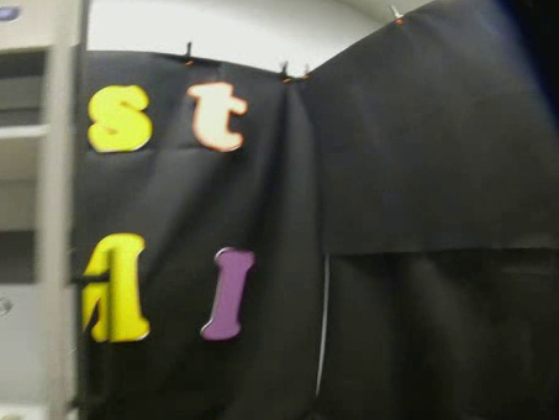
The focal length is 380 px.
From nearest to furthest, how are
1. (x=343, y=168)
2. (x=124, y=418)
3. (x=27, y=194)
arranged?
(x=27, y=194) < (x=124, y=418) < (x=343, y=168)

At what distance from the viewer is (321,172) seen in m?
1.26

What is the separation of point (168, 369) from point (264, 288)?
400 millimetres

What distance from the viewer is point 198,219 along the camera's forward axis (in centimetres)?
105.5

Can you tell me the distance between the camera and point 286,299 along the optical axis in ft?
3.77

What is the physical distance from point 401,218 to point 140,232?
0.73m

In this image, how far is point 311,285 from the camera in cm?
119.9

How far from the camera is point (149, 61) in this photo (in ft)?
3.52

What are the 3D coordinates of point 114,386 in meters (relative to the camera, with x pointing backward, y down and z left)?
(-0.842, 0.547, 0.435)

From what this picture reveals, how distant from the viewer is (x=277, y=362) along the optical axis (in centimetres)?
111.0

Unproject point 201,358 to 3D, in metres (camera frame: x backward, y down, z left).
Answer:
(-0.990, 0.487, 0.213)

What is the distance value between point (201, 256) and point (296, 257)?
0.32 meters

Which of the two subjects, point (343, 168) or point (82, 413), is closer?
point (82, 413)

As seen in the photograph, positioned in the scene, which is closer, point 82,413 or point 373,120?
point 82,413

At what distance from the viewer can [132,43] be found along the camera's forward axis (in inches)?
42.73

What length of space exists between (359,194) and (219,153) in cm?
44.2

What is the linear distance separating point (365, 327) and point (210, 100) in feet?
2.96

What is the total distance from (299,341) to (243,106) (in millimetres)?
868

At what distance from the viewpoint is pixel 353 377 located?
41.81 inches

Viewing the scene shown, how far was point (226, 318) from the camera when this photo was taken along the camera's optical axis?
3.428 feet

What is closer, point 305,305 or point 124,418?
point 124,418

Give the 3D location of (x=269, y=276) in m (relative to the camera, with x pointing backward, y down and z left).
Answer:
(-1.136, 0.226, 0.032)

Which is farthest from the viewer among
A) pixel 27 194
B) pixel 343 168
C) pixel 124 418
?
pixel 343 168
